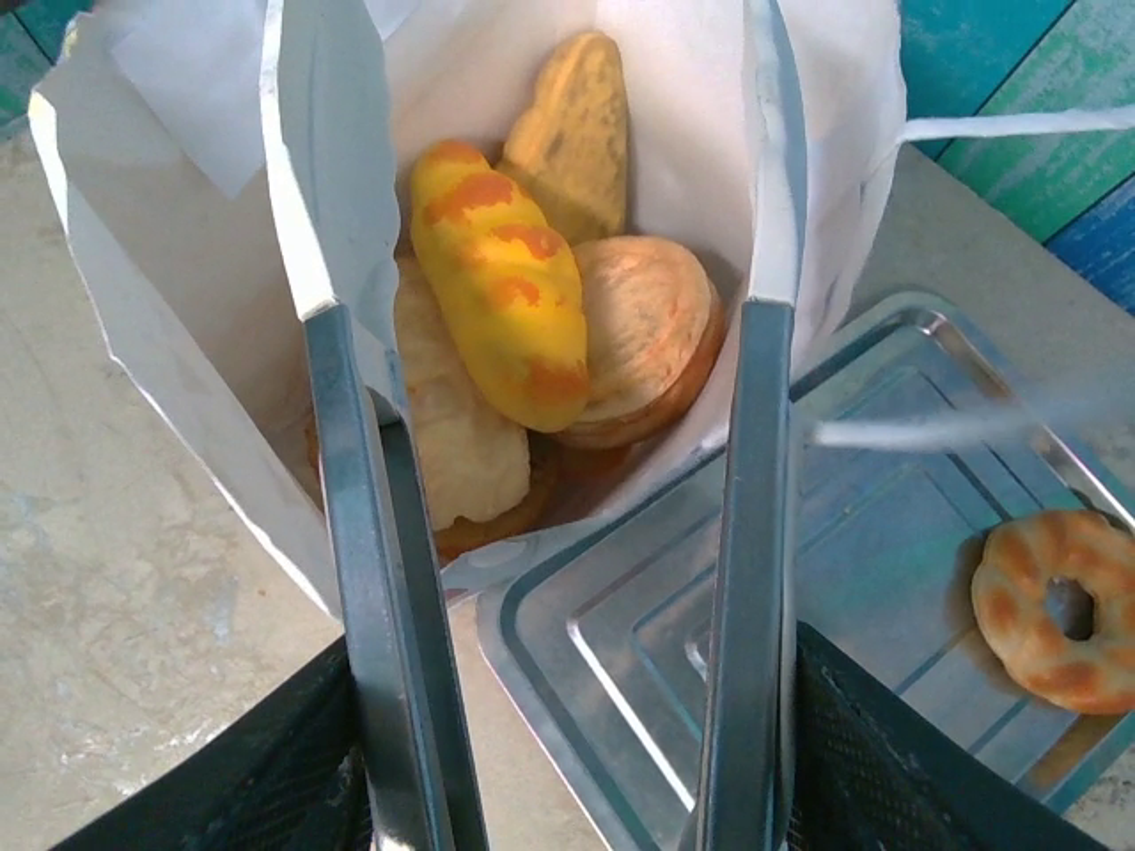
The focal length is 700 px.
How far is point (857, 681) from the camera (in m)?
0.073
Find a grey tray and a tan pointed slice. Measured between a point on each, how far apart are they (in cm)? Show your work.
Grey tray: pixel (834, 587), depth: about 37.8 cm
Tan pointed slice: pixel (571, 124), depth: about 27.9 cm
Gap across the image: about 25.5 cm
Depth gap = 37.8 - 27.9 = 9.9 cm
Distance = sqrt(gap across the image^2 + depth gap^2) = sqrt(25.5^2 + 9.9^2) = 27.4 cm
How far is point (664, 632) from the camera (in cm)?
36.3
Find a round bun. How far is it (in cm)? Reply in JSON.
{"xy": [642, 327], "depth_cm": 25.4}
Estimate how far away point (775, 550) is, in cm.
8.1
